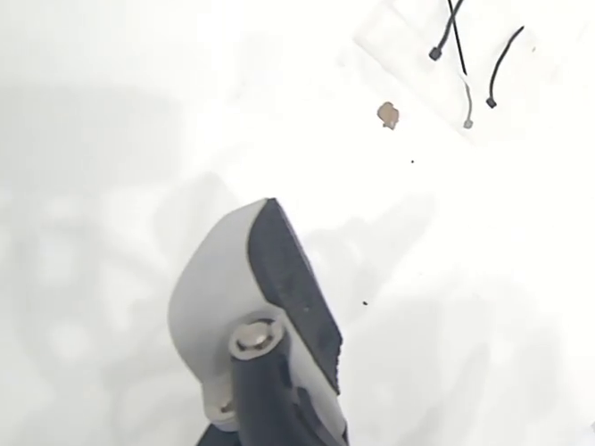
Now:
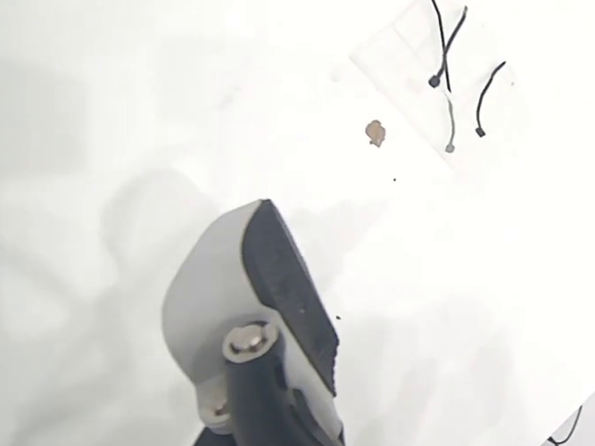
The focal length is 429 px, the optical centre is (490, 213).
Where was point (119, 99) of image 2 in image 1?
[132, 107]
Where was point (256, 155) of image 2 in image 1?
[267, 149]
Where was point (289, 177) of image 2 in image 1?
[303, 167]
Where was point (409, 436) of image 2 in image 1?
[446, 417]
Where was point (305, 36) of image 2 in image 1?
[306, 24]
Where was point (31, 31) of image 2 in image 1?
[44, 52]
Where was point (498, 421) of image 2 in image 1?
[541, 400]
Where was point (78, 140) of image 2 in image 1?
[98, 149]
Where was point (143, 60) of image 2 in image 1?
[149, 67]
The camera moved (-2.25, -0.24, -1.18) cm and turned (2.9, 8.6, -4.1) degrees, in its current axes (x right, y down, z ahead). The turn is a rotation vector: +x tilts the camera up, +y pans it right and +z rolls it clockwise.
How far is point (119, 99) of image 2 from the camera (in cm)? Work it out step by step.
In image 1: (132, 107)
Lens distortion: too large to triangulate
Depth by eye ≈ 15.4 cm
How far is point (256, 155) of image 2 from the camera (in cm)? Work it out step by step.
In image 1: (267, 149)
Lens distortion: small
Corrected for the turn = (267, 149) rotated by (-2.9, -8.6, 4.1) degrees = (185, 146)
Shift in x = 185 − 256 = -71 px
Pixels from centre = 185 − 490 = -305 px
Depth = (focal length × move right − pixels from centre × move ahead) / shift = (429 × (-2.25) − (-305) × (-1.18)) / (-71) = (-965.25 − 359.9) / (-71) = -1325.15 / (-71) = 18.7 cm
